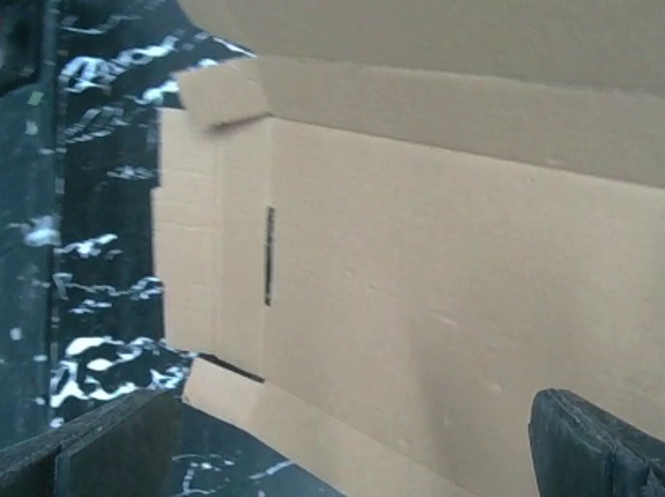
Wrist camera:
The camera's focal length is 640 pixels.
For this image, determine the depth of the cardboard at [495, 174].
Roughly 21.9 cm
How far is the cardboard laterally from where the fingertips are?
Right by 4.9 cm
